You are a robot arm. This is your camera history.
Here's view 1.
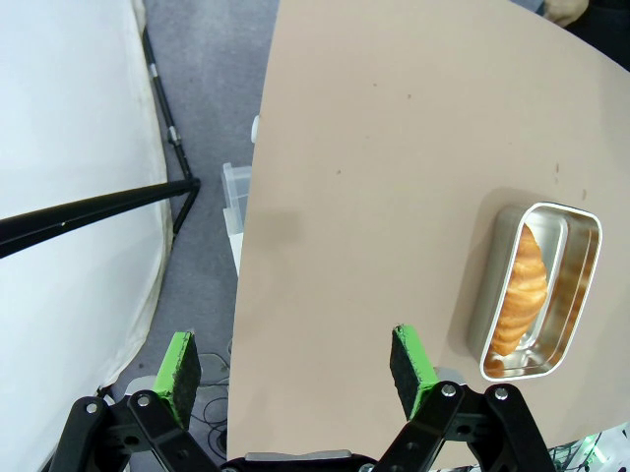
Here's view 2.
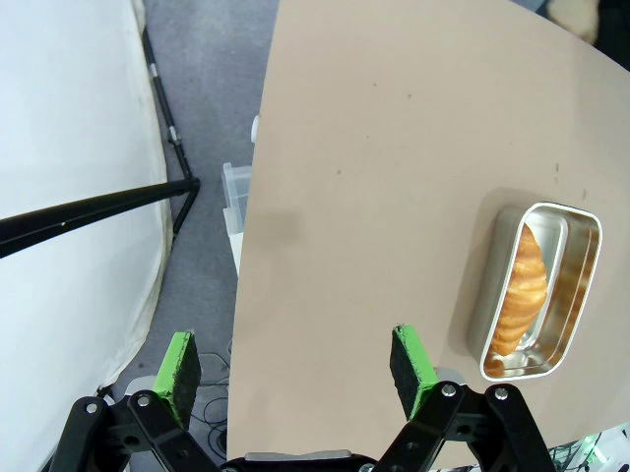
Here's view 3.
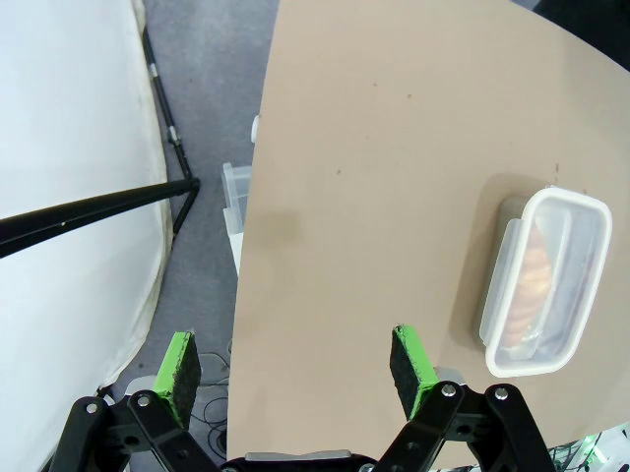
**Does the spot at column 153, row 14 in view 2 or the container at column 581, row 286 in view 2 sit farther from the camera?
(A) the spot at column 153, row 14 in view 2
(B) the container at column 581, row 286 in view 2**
A

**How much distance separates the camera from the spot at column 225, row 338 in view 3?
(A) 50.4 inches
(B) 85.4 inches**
A

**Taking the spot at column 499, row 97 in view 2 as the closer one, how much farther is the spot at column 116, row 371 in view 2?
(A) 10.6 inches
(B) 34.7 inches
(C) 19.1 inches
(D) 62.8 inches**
B

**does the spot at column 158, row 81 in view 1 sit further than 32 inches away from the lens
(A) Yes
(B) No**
A

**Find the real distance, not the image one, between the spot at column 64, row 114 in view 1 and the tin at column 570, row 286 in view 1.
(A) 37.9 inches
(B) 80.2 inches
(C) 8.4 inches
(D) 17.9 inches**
A

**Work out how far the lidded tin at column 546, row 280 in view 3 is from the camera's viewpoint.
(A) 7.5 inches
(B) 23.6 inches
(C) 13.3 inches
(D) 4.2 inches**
C

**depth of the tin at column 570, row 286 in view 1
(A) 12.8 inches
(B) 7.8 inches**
A

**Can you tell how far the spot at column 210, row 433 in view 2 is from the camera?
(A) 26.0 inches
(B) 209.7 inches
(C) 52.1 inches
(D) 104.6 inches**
C

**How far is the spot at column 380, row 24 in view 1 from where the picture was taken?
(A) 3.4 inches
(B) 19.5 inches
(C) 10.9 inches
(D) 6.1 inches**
C

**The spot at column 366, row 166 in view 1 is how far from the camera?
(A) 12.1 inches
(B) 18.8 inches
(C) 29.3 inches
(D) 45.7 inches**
A

